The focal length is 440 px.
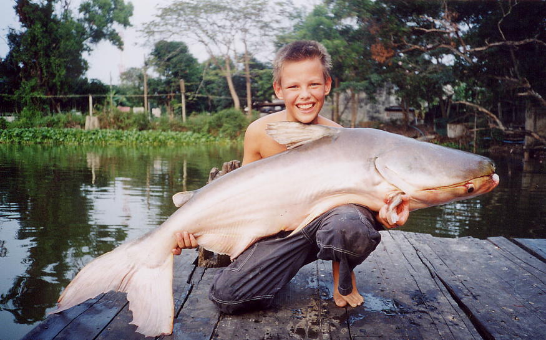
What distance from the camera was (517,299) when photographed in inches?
86.6

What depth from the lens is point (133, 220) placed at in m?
5.30

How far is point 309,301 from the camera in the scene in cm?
217

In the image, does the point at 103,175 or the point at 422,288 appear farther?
the point at 103,175

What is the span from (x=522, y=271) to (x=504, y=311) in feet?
2.32

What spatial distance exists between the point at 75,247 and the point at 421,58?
16815mm

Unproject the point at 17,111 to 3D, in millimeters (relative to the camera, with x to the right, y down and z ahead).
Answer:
(-12602, -2905, 21672)

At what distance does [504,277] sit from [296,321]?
1382 mm

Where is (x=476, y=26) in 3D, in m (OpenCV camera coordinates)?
(7.27, -5.14, 15.73)

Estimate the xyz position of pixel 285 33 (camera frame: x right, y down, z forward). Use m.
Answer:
(0.70, -7.69, 24.81)

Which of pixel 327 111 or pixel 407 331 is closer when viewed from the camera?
pixel 407 331

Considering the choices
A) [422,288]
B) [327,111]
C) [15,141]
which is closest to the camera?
[422,288]

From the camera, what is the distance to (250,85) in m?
25.5

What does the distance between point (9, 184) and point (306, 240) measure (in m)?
6.85

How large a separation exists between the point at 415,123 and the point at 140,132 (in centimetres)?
1342

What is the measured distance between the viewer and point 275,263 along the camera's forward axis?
2.13m

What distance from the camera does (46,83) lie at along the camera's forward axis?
23.4 metres

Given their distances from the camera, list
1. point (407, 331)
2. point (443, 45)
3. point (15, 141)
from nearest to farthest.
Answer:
point (407, 331) → point (443, 45) → point (15, 141)

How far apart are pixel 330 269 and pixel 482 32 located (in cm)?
1427

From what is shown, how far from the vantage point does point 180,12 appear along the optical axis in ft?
83.9

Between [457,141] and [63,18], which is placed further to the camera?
[63,18]

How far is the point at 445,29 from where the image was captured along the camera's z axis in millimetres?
15469

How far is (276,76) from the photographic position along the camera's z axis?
249 cm
